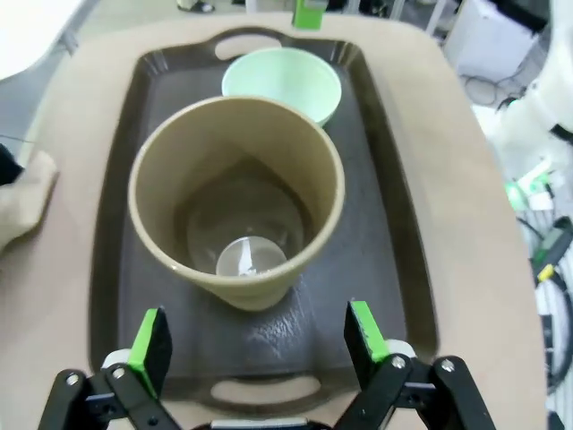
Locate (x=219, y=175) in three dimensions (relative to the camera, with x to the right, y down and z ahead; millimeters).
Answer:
(-36, -28, 192)

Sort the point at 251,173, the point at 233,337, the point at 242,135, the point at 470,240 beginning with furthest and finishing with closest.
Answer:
1. the point at 470,240
2. the point at 233,337
3. the point at 251,173
4. the point at 242,135

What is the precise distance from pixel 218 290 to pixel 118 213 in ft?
0.66

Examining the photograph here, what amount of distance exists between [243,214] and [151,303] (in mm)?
114

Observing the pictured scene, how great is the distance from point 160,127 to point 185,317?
0.571 ft

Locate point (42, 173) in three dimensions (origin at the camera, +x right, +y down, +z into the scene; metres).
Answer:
(-0.277, -0.057, 0.306)

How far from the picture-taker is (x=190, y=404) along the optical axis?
9.12 inches

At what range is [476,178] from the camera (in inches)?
13.12

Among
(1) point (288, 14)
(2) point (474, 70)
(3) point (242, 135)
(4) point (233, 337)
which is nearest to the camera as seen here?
(3) point (242, 135)

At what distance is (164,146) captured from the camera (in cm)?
14.2

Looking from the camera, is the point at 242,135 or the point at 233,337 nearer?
the point at 242,135

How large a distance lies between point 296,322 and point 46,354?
0.794 feet

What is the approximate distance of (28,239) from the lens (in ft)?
0.92

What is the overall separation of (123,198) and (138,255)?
6.1 cm

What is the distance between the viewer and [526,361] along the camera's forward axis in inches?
9.80

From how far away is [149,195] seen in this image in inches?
5.48

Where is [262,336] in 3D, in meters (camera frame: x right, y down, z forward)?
(-0.014, 0.094, 0.254)

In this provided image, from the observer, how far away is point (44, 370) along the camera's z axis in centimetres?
22.8

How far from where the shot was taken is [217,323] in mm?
256

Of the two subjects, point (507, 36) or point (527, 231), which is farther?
point (507, 36)

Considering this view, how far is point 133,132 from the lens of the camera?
32.2 cm

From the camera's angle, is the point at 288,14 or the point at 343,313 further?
the point at 288,14

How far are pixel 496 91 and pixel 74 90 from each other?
2.29m
